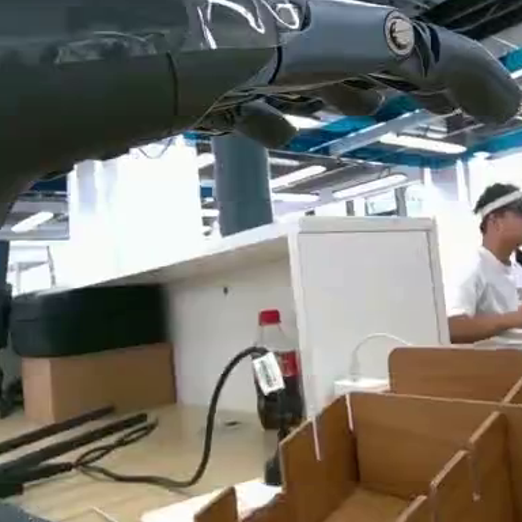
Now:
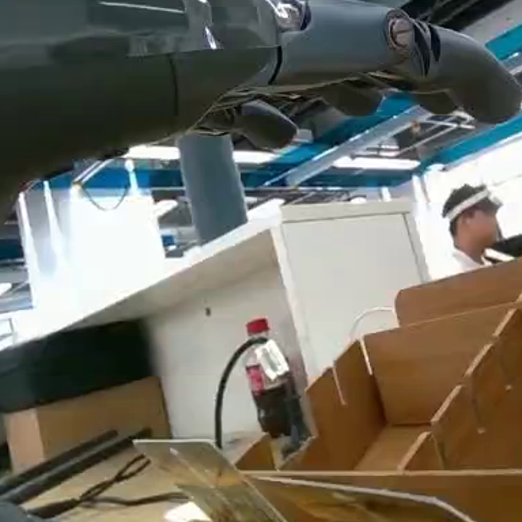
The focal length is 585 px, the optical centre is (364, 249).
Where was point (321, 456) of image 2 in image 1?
[285, 514]
